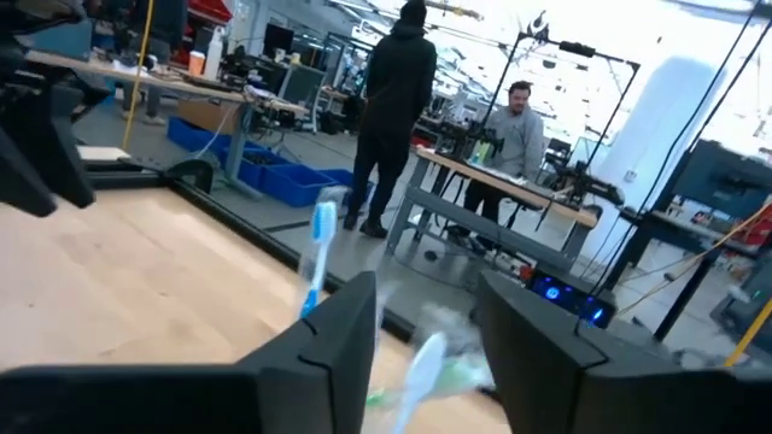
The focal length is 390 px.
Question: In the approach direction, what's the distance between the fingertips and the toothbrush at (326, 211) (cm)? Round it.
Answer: 17

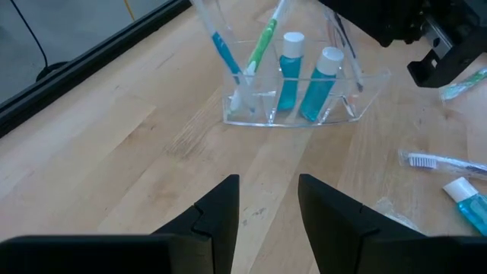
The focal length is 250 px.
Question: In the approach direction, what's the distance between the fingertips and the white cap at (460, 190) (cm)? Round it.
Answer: 13

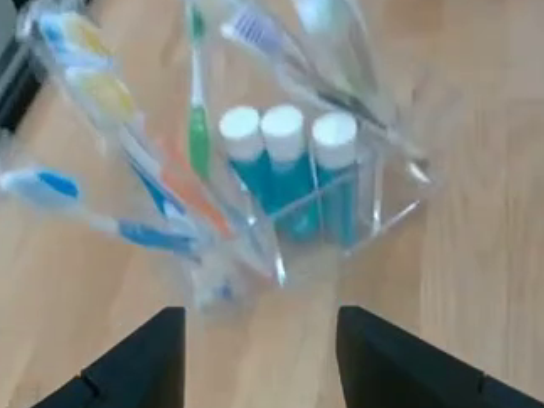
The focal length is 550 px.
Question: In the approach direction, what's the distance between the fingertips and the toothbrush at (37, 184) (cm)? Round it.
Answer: 10

